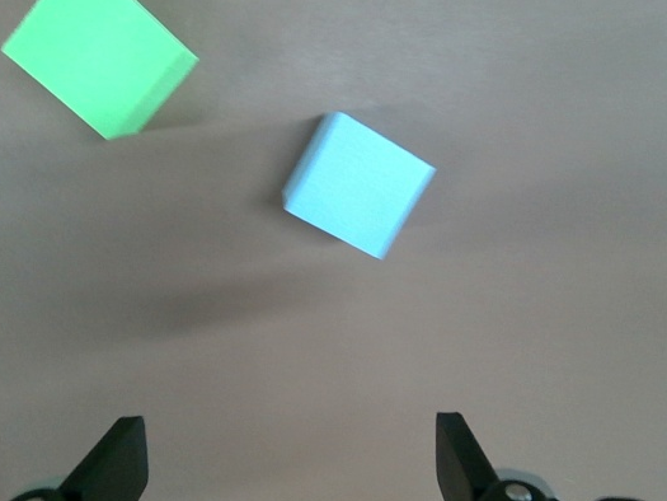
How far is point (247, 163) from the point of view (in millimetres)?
312

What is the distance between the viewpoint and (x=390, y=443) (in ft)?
1.26

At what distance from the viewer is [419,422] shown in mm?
382

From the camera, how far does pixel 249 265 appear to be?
0.33 metres

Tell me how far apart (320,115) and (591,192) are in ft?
0.65

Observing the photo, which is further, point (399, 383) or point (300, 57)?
point (399, 383)

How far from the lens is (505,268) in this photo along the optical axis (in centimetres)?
35.6

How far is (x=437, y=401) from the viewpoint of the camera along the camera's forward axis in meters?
0.38

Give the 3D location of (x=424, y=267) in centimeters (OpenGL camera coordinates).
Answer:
(6.4, -1.2, -34.8)

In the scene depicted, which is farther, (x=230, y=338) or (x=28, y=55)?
(x=230, y=338)

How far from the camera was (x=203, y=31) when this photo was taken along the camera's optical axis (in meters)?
0.29

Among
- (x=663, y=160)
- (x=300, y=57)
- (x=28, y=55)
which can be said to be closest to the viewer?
(x=28, y=55)

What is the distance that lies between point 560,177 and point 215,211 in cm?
23.7

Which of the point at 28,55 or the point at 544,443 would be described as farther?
the point at 544,443

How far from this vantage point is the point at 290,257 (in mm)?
333

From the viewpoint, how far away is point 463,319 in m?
0.36

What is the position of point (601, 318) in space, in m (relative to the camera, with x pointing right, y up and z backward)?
(0.205, -0.052, -0.378)

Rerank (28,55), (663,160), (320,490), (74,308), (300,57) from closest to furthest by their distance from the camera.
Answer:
(28,55) < (300,57) < (74,308) < (663,160) < (320,490)

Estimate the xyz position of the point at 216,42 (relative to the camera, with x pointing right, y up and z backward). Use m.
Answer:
(-0.070, 0.125, -0.291)

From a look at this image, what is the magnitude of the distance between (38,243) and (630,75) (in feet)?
1.33

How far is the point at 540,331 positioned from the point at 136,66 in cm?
32.5

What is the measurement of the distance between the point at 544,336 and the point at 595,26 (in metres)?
0.22

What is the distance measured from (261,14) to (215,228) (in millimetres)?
135
